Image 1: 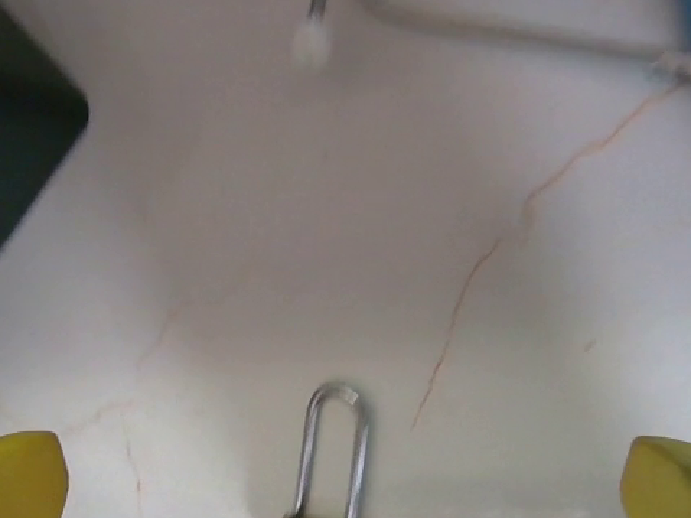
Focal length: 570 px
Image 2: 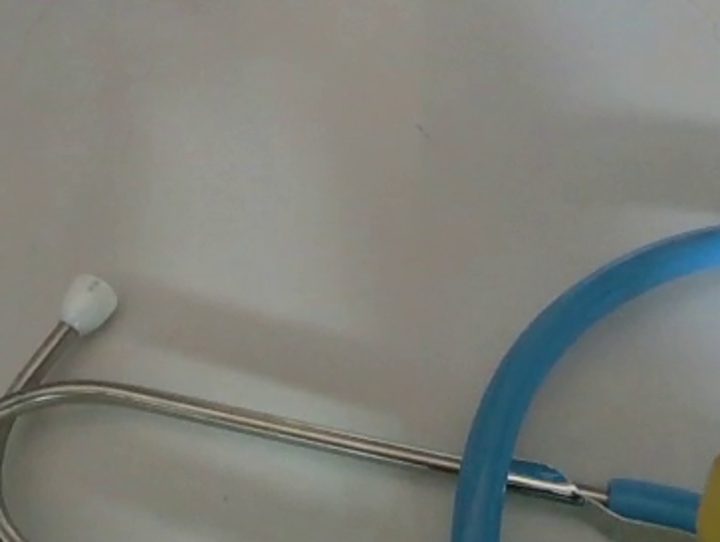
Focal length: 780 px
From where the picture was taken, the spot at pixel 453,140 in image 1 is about 18.7 centimetres away.
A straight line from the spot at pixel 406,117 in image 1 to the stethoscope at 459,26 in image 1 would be 3.3 centimetres long.
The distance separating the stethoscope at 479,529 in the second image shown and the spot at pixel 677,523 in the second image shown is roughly 3.6 centimetres.
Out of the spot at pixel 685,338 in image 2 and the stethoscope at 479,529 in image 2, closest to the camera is the stethoscope at 479,529 in image 2.
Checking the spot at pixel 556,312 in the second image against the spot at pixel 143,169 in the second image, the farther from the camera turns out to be the spot at pixel 143,169 in the second image.
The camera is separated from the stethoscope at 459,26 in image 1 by 18.3 centimetres.
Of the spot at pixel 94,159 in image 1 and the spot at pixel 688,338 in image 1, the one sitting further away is the spot at pixel 94,159 in image 1.
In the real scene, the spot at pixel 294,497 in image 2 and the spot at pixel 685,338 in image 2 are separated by 8.7 centimetres, point to point.
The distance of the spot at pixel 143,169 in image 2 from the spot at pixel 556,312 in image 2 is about 11.4 centimetres.
